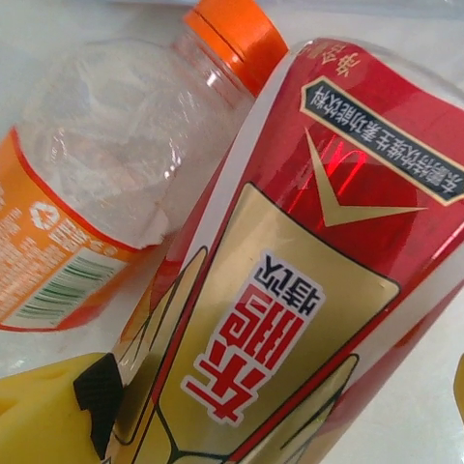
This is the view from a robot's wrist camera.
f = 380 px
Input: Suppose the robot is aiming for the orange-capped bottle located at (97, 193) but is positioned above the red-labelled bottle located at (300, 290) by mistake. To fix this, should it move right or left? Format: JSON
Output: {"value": "left"}
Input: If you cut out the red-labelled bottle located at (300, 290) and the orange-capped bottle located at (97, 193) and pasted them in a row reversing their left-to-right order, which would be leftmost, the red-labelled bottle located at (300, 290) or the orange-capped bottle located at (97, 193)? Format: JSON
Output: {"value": "the red-labelled bottle"}
